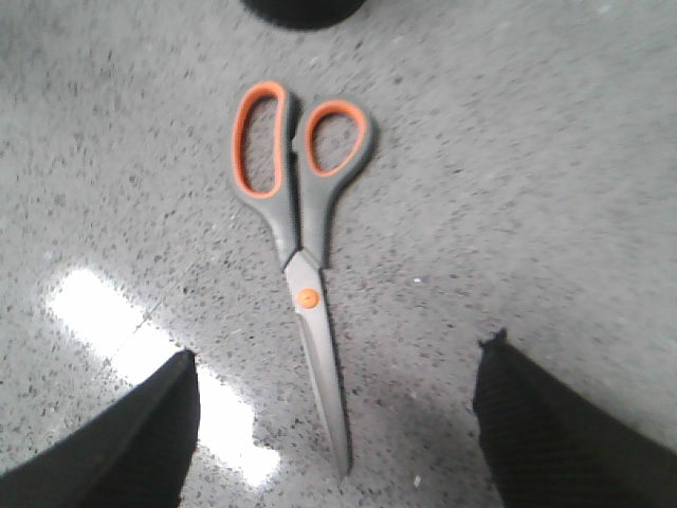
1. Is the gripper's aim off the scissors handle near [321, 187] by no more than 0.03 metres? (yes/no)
yes
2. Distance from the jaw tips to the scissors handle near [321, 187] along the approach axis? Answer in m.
0.155
